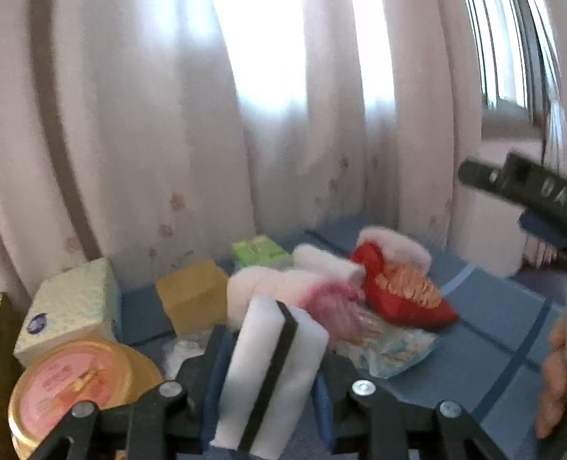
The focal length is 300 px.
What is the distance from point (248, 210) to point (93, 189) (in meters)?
0.184

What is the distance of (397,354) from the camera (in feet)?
0.560

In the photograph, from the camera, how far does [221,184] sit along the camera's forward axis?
0.327 metres

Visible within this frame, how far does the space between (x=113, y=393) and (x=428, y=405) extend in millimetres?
192

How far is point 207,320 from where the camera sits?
0.735 ft

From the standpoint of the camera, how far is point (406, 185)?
369 millimetres

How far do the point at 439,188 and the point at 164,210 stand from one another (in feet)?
1.101

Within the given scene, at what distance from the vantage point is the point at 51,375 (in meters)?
0.126

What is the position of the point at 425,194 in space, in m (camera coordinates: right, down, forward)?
(0.186, -0.050, 0.354)

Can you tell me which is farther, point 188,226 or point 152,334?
point 188,226

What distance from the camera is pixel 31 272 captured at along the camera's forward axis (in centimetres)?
23.4

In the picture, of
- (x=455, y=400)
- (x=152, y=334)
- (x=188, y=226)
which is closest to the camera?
(x=455, y=400)

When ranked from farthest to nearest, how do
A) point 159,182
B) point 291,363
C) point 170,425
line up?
point 159,182
point 291,363
point 170,425

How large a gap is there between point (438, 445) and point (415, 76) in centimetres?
36.0

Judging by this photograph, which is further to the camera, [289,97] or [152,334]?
[289,97]

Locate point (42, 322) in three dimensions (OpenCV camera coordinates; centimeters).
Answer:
(-19.9, 7.1, 17.3)

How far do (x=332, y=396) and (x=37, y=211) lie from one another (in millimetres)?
308

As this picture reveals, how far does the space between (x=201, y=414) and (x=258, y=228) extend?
325 millimetres

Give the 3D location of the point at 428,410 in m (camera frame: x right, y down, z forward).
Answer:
(0.043, 0.050, 0.065)

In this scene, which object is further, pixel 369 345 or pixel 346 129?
pixel 346 129

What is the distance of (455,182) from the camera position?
0.339 meters

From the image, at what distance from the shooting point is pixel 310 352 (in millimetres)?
82

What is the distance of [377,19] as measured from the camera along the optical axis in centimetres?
30.9
